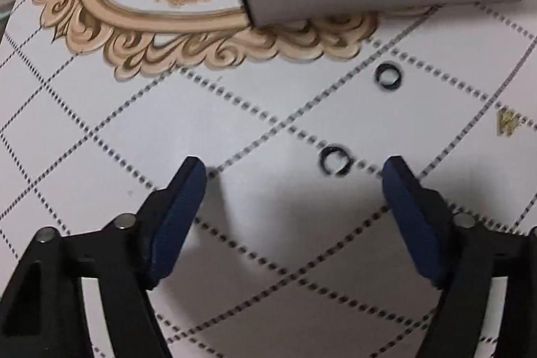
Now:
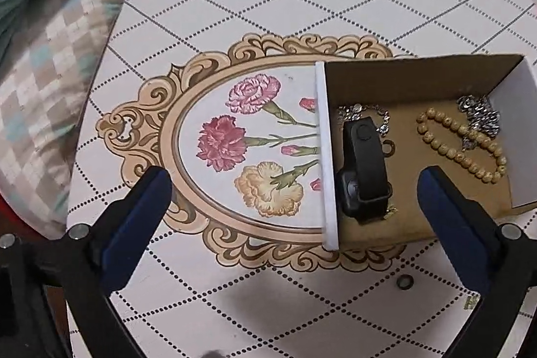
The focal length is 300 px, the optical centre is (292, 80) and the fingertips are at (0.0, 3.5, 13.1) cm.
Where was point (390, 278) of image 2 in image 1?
[362, 71]
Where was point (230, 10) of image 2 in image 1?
out of view
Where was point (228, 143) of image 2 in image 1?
out of view
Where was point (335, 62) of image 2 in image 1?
out of view
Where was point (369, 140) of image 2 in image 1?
out of view
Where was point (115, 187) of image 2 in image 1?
[32, 34]
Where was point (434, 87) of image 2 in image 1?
out of view
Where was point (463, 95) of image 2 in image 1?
out of view
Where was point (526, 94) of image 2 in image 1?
out of view
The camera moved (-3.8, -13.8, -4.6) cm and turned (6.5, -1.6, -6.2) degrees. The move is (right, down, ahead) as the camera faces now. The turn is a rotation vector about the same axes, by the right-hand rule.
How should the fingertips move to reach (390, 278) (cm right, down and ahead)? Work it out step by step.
In image 1: (362, 71)
Lens distortion: too large to triangulate
Estimated depth ≈ 18.7 cm
Right of the camera ≈ 7.6 cm
Down from the camera ≈ 15.4 cm
From the fingertips = (right, down, depth) - fingertips = (7.6, 15.4, 18.7) - (0.0, 3.5, 13.1) = (7.6, 11.9, 5.6) cm
Would closing now pinch that exact spot? no
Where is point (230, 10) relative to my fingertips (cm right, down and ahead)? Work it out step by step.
In image 1: out of view, so can't triangulate
Estimated depth ≈ 32.2 cm
Right of the camera ≈ -7.0 cm
Down from the camera ≈ -7.8 cm
From the fingertips = (right, down, depth) - fingertips = (-7.0, -7.8, 32.2) - (0.0, 3.5, 13.1) = (-7.0, -11.3, 19.1) cm
Would closing now pinch that exact spot? no
